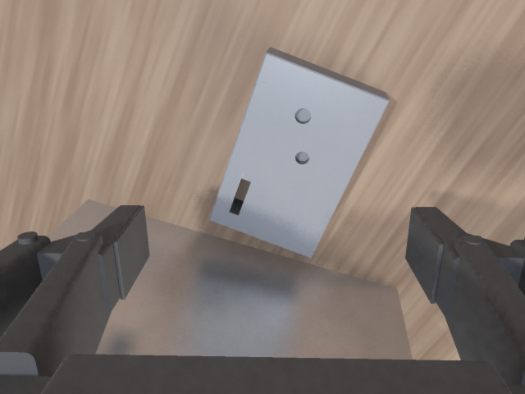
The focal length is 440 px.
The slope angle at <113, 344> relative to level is 90°.
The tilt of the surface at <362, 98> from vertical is 90°.
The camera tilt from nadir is 28°.
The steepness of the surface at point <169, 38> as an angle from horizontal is 0°.
